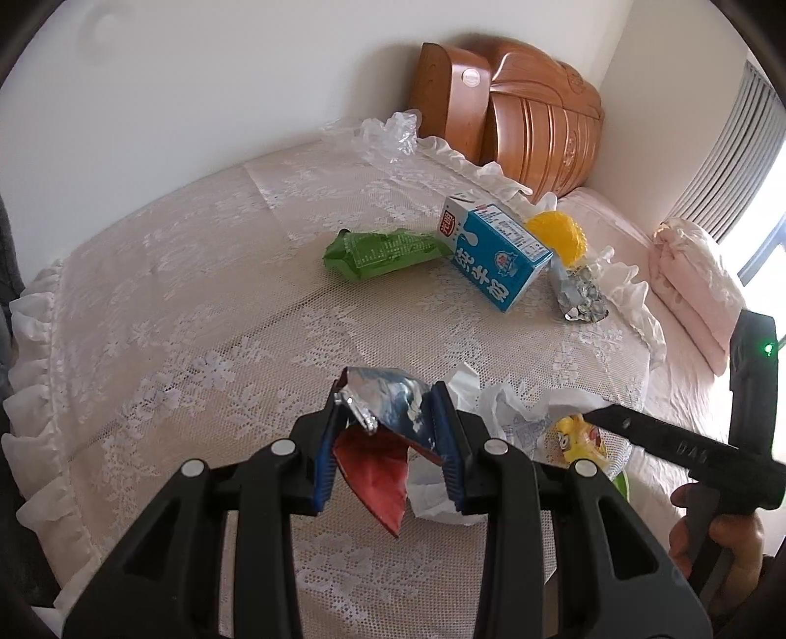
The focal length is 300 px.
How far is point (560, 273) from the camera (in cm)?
27.1
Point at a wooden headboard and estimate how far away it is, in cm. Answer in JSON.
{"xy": [500, 101], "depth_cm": 48.3}
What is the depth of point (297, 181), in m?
0.346
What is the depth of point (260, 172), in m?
0.353
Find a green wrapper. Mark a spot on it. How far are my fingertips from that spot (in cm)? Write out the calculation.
Where the fingertips would meet: at (387, 398), depth ≈ 13.1 cm
Green wrapper: at (358, 256), depth ≈ 24.0 cm
Ahead = object depth − fingertip depth = 24.0 − 13.1 = 10.9 cm
Right of the fingertips ≈ -2.4 cm
Down from the fingertips ≈ -8.6 cm
Distance = √(ahead² + right² + down²) = √(10.9² + (-2.4)² + (-8.6)²) = 14.1 cm
